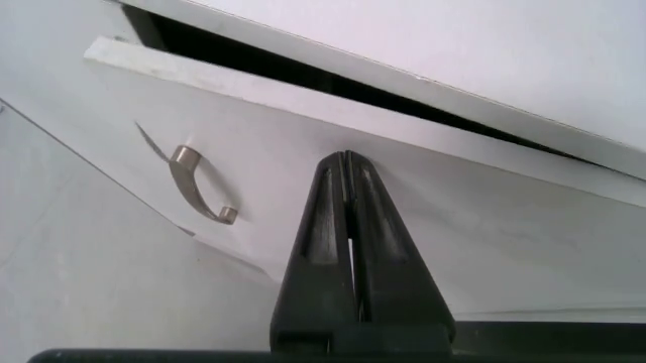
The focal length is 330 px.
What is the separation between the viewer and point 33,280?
2.798ft

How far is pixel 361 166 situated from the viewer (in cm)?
15.8

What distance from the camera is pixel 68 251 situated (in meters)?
0.88

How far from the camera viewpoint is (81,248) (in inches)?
34.58

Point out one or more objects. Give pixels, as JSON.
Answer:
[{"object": "curved metal handle", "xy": [186, 183]}]

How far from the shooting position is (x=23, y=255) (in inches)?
34.39

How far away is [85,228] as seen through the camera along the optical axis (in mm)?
896
